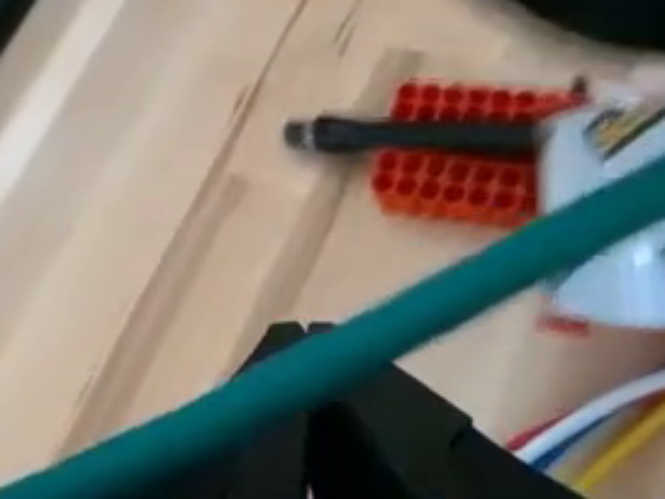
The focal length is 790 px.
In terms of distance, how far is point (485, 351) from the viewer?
0.252 metres

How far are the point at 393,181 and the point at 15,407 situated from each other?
0.162m

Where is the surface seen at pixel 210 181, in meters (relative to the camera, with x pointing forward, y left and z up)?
(0.304, 0.048, 0.027)

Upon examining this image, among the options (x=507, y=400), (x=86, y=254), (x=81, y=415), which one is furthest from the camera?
(x=86, y=254)

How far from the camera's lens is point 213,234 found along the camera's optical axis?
0.294m

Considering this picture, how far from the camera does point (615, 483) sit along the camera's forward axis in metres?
0.229

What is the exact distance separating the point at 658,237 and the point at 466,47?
0.484 ft

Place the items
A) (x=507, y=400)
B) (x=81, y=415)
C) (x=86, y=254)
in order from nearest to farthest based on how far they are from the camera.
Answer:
(x=507, y=400) < (x=81, y=415) < (x=86, y=254)

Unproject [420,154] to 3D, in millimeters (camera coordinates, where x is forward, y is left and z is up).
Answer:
(269, -28, 32)

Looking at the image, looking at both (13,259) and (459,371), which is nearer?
(459,371)

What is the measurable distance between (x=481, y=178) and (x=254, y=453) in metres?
0.207

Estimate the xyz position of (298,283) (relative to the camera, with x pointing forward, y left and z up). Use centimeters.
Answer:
(27.7, 1.3, -1.2)

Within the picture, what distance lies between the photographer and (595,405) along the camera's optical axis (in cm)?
22.8

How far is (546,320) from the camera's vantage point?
252 mm

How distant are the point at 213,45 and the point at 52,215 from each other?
0.327 feet

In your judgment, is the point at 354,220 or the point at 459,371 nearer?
the point at 459,371

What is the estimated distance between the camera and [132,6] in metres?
0.356

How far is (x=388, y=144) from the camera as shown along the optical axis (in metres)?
0.273

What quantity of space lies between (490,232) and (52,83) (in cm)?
21.0

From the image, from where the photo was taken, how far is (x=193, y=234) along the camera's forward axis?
11.66 inches

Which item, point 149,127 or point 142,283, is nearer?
point 142,283

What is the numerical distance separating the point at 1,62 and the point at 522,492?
14.41 inches

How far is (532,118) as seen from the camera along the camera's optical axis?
0.262 meters
